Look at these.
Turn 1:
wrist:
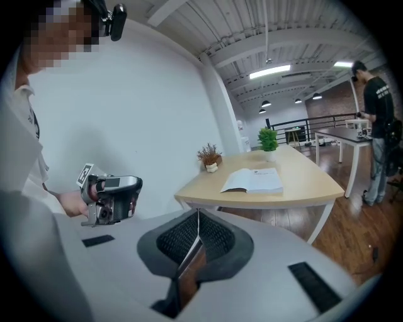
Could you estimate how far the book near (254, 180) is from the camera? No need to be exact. 52 cm.
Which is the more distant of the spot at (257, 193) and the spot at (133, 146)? The spot at (133, 146).
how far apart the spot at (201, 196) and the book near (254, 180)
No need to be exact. 34 cm.
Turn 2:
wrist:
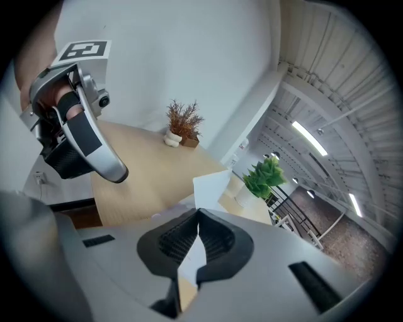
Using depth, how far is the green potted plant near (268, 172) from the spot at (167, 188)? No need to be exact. 41 cm.
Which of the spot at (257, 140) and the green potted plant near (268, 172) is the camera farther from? The spot at (257, 140).
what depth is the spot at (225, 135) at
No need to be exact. 145 cm.
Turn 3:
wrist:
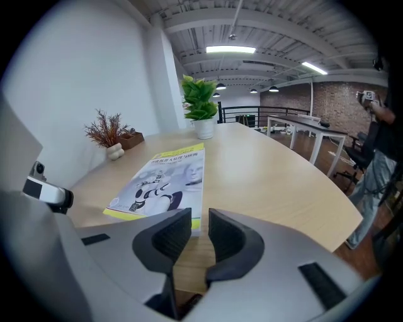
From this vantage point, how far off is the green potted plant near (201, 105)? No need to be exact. 38 cm.
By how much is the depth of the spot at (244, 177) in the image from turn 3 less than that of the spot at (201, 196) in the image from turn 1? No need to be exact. 40 cm.
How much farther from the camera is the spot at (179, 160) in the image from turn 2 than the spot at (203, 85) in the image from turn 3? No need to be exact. 16 cm.
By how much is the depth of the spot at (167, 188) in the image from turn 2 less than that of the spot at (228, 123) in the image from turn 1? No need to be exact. 141 cm.
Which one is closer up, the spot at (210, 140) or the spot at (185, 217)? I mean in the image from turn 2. The spot at (185, 217).
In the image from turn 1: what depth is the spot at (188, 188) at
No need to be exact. 76 cm.
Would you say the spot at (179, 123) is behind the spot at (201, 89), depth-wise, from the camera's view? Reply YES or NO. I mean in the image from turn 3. YES.
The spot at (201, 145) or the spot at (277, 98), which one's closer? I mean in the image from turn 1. The spot at (201, 145).
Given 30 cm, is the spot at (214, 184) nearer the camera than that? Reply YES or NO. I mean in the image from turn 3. YES.
